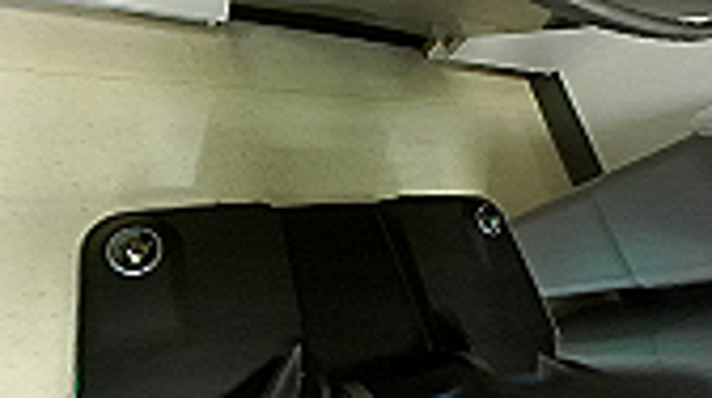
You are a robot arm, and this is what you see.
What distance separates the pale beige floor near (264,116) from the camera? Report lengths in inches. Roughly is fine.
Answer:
~36 inches
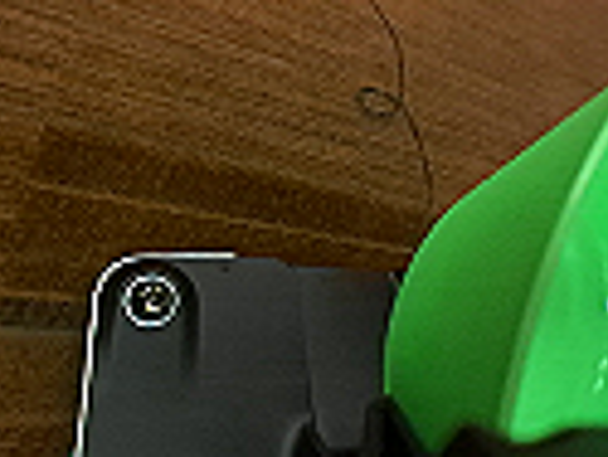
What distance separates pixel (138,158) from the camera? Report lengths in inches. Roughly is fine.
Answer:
~32 inches
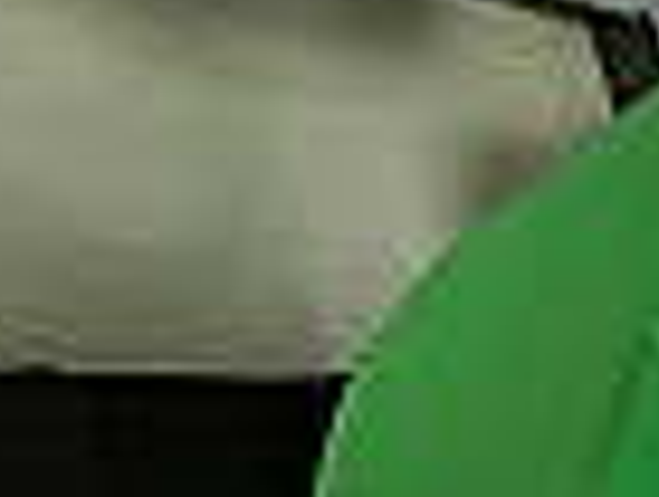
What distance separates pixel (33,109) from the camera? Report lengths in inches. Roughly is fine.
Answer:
~37 inches
